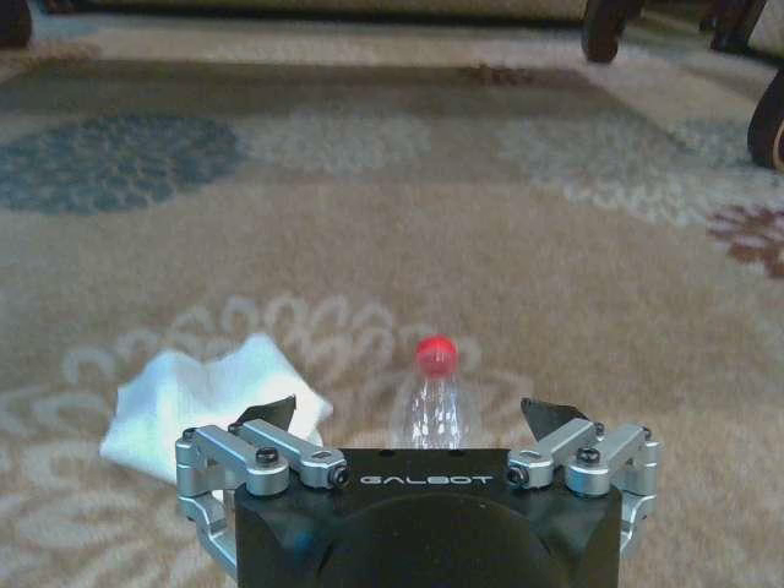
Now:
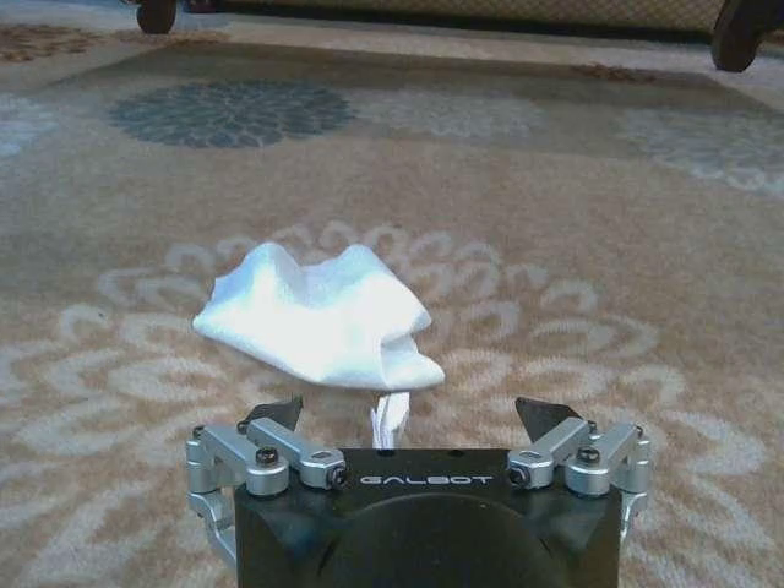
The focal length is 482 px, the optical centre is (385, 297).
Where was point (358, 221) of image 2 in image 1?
[258, 293]
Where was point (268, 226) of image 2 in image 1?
[168, 311]
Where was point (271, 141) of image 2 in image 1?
[161, 197]
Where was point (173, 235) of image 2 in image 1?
[66, 338]
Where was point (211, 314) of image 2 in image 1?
[118, 435]
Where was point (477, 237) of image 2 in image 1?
[372, 297]
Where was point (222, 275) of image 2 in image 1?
[124, 382]
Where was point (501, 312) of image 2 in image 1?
[396, 384]
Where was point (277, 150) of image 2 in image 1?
[168, 209]
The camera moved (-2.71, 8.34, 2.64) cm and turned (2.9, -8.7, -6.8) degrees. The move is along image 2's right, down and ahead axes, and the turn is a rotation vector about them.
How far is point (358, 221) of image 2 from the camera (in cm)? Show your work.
Same point in image 1: (258, 293)
Lens distortion: small
Corrected for the turn = (258, 293) rotated by (-2.9, 8.7, 6.8) degrees = (334, 307)
Parallax in y = 307 - 221 = 86 px
Pixels from centre = 307 - 297 = 10 px
Depth = (focal length * move down - pixels from centre * move ahead) / parallax = (482 * 8.34 - 10 * 2.64) / 86 = (4019.88 - 26.4) / 86 = 3993.48 / 86 = 46.4 cm
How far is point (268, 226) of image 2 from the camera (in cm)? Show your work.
Same point in image 1: (168, 311)
Lens distortion: small
Corrected for the turn = (168, 311) rotated by (-2.9, 8.7, 6.8) degrees = (249, 314)
Parallax in y = 314 - 226 = 88 px
Pixels from centre = 314 - 297 = 17 px
Depth = (focal length * move down - pixels from centre * move ahead) / parallax = (482 * 8.34 - 17 * 2.64) / 88 = (4019.88 - 44.88) / 88 = 3975 / 88 = 45.2 cm
